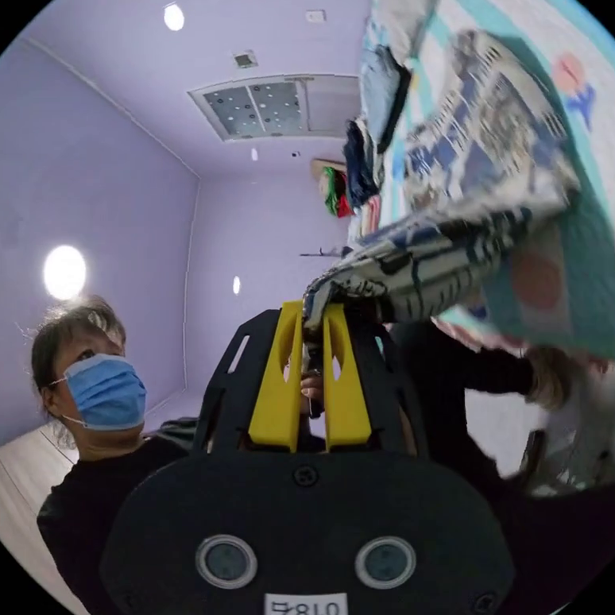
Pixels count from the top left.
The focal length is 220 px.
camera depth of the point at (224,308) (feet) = 9.5
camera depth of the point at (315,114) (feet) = 5.0
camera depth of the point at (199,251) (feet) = 9.4
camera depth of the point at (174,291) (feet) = 9.1
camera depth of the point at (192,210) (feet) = 9.2
